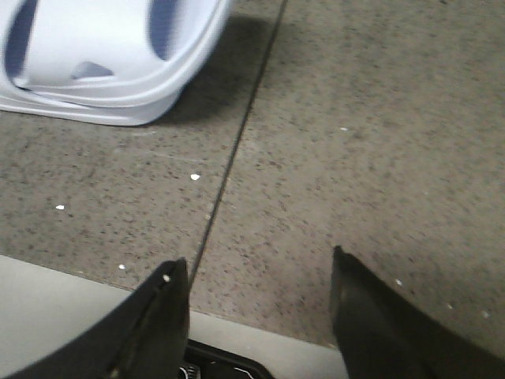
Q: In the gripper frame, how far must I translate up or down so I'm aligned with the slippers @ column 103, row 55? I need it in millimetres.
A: Shift 58 mm up.
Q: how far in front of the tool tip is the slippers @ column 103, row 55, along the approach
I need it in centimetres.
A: 15.4 cm in the pointing direction.
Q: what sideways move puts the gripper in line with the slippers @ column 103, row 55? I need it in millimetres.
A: 94 mm left.
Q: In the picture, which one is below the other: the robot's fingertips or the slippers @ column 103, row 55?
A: The robot's fingertips appear below the slippers @ column 103, row 55 in the picture.
